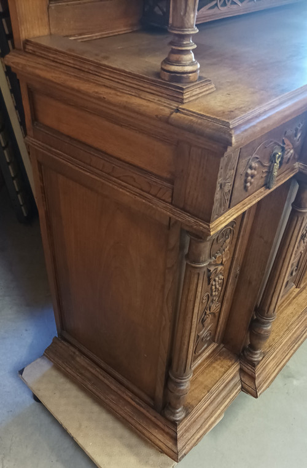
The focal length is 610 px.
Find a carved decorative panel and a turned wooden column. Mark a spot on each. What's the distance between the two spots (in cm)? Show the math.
Carved decorative panel: at (215, 286), depth ≈ 168.4 cm
Turned wooden column: at (186, 328), depth ≈ 157.4 cm
Gap across the image ≈ 13.1 cm
Depth gap = 168.4 − 157.4 = 11.0 cm
Distance = √(gap across the image² + depth gap²) = √(13.1² + 11.0²) = 17.1 cm
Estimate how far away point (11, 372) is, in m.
2.137
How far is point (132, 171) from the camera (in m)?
1.431
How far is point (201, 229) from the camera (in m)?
1.350
